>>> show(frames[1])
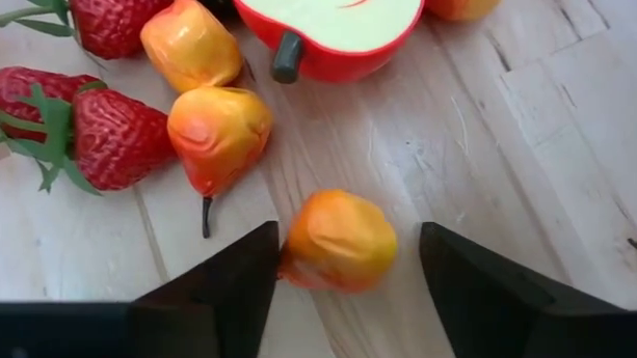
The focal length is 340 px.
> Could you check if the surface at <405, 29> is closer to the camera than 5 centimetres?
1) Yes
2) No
2
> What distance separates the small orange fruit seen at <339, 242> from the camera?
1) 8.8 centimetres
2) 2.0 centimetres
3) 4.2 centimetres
1
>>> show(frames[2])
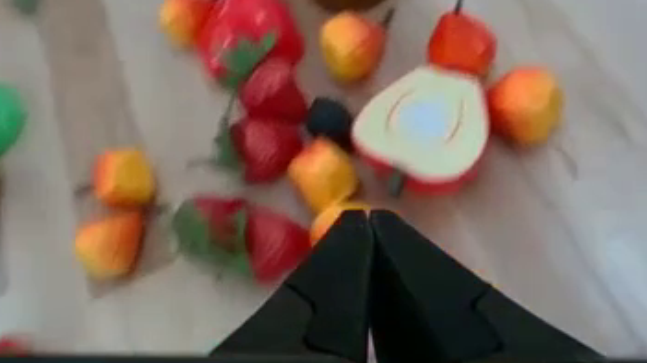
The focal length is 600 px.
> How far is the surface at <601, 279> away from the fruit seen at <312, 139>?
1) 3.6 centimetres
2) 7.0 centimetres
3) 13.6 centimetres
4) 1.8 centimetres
3
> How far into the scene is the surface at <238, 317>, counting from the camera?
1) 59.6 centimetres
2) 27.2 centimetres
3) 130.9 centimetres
2
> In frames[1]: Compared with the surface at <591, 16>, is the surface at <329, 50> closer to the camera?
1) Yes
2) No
1
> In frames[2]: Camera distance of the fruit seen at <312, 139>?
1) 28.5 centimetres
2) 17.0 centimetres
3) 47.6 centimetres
1
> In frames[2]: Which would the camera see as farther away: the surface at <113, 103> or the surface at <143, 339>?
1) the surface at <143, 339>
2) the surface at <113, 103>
2
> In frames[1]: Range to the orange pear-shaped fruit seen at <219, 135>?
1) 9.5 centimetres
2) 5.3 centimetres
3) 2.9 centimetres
1
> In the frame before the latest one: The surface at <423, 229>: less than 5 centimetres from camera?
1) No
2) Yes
1
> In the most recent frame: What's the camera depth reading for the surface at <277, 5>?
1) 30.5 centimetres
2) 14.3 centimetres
1
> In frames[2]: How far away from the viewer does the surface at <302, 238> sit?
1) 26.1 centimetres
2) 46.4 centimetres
1
